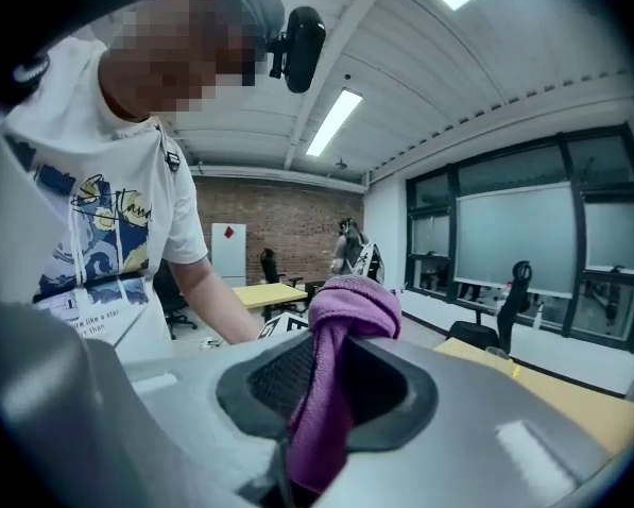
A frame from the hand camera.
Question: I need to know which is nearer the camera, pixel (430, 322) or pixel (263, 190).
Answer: Pixel (430, 322).

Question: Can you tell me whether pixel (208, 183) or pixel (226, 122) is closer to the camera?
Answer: Pixel (226, 122).

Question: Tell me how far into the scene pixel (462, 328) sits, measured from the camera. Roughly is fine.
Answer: Approximately 91 centimeters.

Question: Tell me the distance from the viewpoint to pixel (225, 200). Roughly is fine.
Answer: Approximately 271 centimeters.

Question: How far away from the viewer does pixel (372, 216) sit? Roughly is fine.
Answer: Approximately 323 centimeters.

